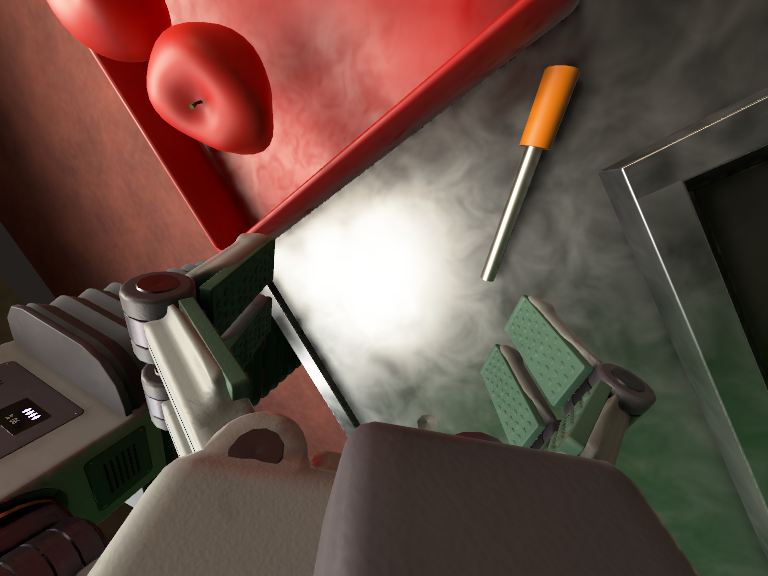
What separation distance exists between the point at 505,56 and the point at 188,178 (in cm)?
40.1

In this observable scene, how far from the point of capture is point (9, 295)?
10.364 ft

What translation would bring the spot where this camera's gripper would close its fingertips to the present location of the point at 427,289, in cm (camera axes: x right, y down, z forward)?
(5.4, -1.0, 23.4)

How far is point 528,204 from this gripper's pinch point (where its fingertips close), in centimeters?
24.2

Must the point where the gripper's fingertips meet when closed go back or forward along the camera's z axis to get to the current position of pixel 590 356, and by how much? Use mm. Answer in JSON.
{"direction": "back", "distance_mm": 40}

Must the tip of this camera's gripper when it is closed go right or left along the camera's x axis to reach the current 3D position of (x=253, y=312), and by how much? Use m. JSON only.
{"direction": "left", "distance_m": 0.059}

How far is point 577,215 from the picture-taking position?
0.932 ft

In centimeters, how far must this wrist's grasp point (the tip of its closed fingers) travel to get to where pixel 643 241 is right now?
24.6

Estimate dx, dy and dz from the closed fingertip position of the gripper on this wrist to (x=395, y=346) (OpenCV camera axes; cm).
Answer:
(1.4, 7.5, 28.2)

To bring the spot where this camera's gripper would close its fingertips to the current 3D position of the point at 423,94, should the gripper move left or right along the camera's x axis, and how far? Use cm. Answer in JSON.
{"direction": "right", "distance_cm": 3.0}

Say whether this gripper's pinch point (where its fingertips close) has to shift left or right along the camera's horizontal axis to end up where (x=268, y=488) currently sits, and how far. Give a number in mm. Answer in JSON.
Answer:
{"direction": "left", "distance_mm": 19}

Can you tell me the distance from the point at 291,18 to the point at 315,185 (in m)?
0.198

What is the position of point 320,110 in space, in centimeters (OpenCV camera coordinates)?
(-7.7, -21.4, 33.8)

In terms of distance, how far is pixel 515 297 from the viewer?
0.332 meters

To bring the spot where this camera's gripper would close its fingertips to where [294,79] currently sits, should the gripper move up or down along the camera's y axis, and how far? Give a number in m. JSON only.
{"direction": "up", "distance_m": 0.264}

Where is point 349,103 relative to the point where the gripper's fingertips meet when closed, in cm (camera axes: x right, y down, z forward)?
(-4.3, -22.5, 18.7)

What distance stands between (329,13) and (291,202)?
205 millimetres

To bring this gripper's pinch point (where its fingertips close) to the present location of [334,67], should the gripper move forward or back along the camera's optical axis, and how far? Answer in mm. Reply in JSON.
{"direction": "forward", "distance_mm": 181}

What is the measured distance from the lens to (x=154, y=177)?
1.759 metres

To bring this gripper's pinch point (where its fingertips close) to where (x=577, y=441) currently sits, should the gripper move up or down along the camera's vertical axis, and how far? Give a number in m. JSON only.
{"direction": "down", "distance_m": 0.022}
